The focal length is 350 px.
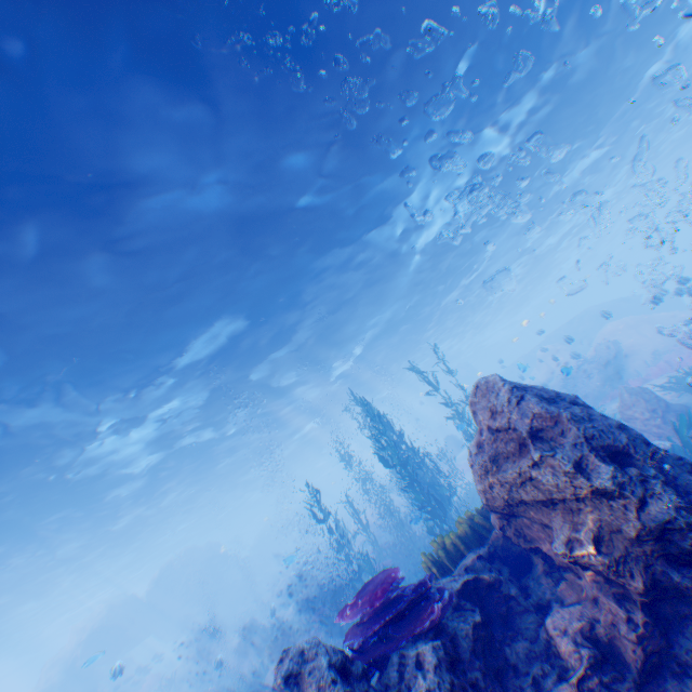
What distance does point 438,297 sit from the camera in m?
26.8

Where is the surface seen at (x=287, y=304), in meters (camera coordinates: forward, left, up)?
(15.51, 2.64, 1.87)

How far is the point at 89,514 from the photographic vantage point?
21.7m

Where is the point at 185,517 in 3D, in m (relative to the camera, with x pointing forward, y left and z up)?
(37.19, 17.26, -18.42)

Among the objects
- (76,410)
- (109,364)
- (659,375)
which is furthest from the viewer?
(659,375)

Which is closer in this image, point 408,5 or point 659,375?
point 408,5

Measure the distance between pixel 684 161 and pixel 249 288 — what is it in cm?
5020

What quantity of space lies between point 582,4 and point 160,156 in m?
14.2

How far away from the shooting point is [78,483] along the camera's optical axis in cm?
1777

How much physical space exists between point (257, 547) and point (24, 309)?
45.5 metres

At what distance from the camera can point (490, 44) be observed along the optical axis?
10.5m

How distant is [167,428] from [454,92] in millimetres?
19587

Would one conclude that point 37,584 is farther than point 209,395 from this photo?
Yes

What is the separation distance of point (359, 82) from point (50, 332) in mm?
10922

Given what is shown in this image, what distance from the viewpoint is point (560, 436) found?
14.1 feet

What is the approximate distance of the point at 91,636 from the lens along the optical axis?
27.2 meters

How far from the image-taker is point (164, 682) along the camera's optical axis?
23000 mm

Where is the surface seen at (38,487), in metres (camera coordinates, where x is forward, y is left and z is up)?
(15.87, 14.11, -6.47)

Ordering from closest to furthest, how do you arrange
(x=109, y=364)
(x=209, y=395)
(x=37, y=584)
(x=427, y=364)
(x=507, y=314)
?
(x=109, y=364), (x=209, y=395), (x=37, y=584), (x=427, y=364), (x=507, y=314)

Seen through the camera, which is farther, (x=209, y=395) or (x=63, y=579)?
(x=63, y=579)

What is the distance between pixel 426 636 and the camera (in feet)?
13.2

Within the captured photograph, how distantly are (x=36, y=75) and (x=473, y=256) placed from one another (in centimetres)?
2299

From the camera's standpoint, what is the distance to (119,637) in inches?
1110
